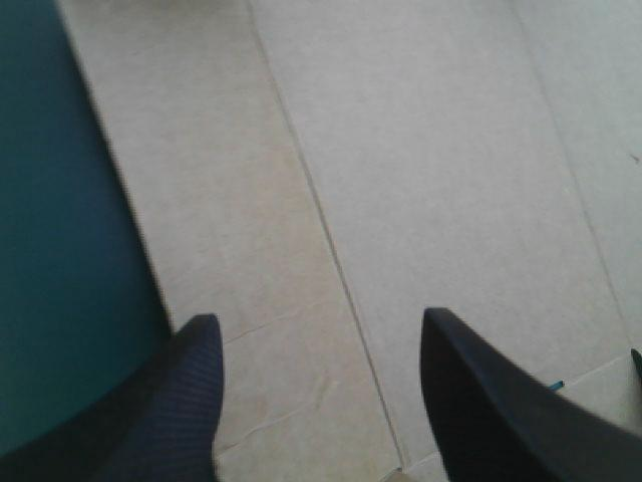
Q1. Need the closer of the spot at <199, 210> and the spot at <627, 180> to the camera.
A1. The spot at <199, 210>.

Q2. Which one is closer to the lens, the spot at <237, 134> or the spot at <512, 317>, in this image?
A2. The spot at <237, 134>.

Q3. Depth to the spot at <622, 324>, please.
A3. 324 mm.

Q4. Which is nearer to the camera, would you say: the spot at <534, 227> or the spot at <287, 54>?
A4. The spot at <287, 54>.

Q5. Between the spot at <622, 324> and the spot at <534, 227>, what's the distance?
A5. 90 mm.

